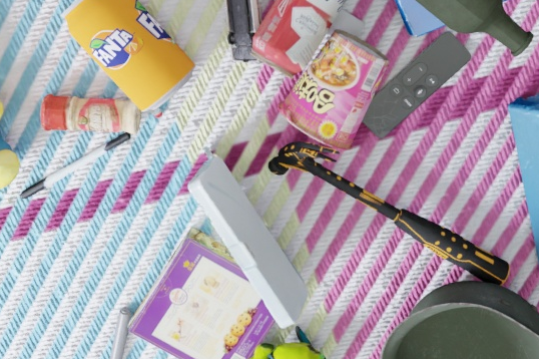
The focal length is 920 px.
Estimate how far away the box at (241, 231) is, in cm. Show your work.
Opposite edges: (201, 168), (299, 318)
Physical span across the view ≈ 20.3 cm
Span in pixels = √((299 − 201)² + (318 − 168)²) = 179 px
Depth = focal length × physical span / span in pixels = 920 × 20.3 / 179 = 104.3 cm
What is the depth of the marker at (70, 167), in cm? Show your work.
Opposite edges: (21, 197), (129, 134)
Physical span across the view ≈ 14.7 cm
Span in pixels = √((129 − 21)² + (197 − 134)²) = 125 px
Depth = focal length × physical span / span in pixels = 920 × 14.7 / 125 = 108.2 cm
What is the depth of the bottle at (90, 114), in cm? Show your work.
Opposite edges: (40, 112), (140, 117)
Physical span across the view ≈ 11.4 cm
Span in pixels = √((140 − 40)² + (117 − 112)²) = 100 px
Depth = focal length × physical span / span in pixels = 920 × 11.4 / 100 = 104.9 cm
